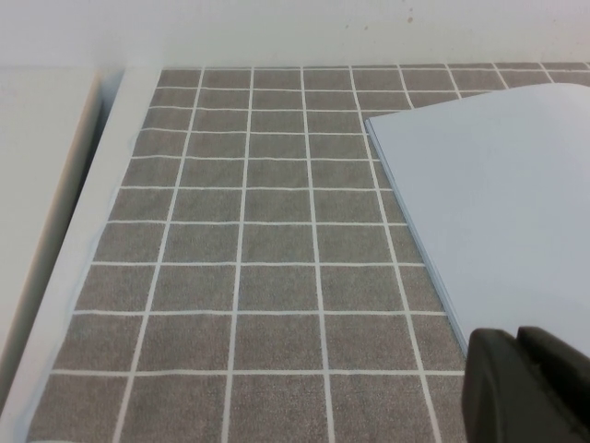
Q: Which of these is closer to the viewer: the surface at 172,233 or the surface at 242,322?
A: the surface at 242,322
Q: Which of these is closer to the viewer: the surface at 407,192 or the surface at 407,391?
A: the surface at 407,391
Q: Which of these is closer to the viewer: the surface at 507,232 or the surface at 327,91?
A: the surface at 507,232
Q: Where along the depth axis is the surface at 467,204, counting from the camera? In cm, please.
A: 39.2 centimeters
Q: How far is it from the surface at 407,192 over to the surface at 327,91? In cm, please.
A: 17.0 centimeters
